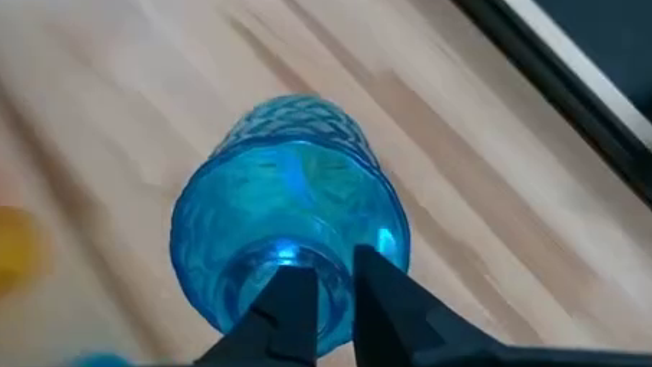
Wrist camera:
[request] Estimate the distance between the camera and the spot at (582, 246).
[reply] 37.2 cm
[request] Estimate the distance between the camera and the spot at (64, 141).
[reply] 37.3 cm
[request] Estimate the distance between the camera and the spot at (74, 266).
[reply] 37.1 cm
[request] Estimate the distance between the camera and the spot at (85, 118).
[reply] 37.3 cm
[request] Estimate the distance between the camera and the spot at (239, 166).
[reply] 11.3 cm
